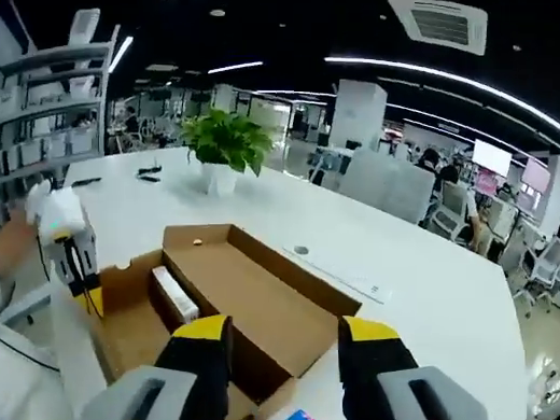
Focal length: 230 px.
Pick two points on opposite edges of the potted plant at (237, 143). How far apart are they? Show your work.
Actual size: about 26.2 cm
Edge pixels: (199, 161), (265, 131)
Size in pixels = sqrt((265 - 199)^2 + (161 - 131)^2) = 72 px
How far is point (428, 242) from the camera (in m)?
0.743
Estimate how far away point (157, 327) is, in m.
0.293
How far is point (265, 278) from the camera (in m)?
0.374
